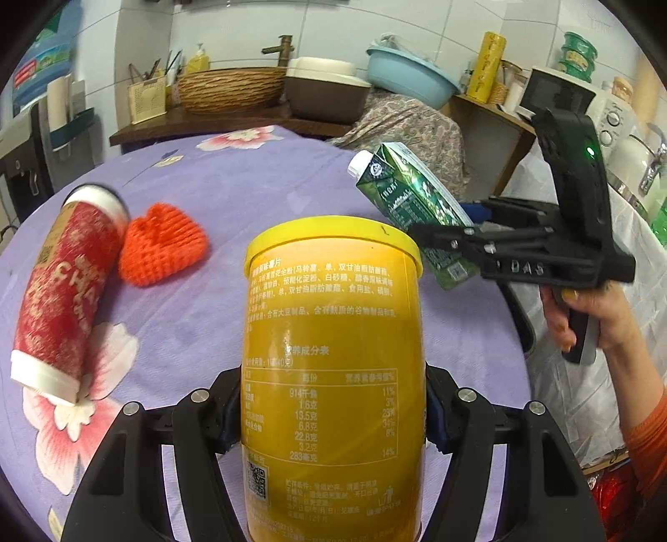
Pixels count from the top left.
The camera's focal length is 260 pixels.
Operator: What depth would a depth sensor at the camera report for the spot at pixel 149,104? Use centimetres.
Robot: 54.5
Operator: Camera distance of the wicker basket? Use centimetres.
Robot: 52.2
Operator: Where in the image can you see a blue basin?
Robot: 407,77
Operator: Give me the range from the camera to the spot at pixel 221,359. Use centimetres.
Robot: 15.8
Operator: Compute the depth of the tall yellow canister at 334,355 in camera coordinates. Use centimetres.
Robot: 6.5
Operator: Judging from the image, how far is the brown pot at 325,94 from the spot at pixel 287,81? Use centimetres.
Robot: 11.5
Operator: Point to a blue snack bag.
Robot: not visible
